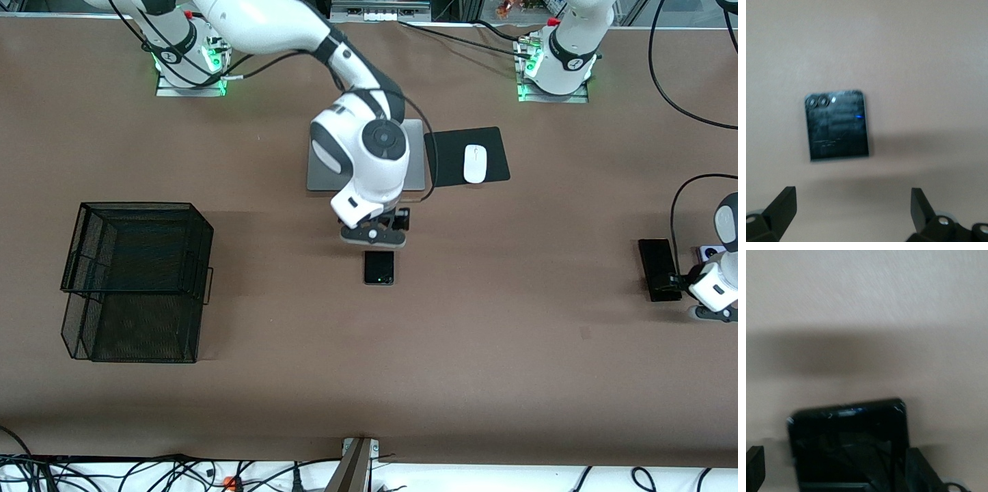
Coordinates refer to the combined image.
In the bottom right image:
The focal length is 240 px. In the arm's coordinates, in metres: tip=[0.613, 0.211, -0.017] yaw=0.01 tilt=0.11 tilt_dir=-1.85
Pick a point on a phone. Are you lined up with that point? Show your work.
Phone: pixel (849, 446)
Where the gripper would land: (835, 452)
Gap right in the picture ≈ 0.010 m
Gap up in the picture ≈ 0.015 m
Picture right, in the arm's axes = (cos(yaw), sin(yaw)) = (cos(0.01), sin(0.01)) = (1.000, 0.010)
Picture up, in the arm's axes = (-sin(yaw), cos(yaw)) = (-0.010, 1.000)
Move = gap right × picture right + gap up × picture up = 0.010 × (1.000, 0.010) + 0.015 × (-0.010, 1.000) = (0.010, 0.015) m
New position = tip + move = (0.613, 0.211) + (0.010, 0.015) = (0.623, 0.226) m
Distance to move = √(0.010² + 0.015²) = 0.018 m
Lined up (within 0.02 m)? 0.018 < 0.02, so yes
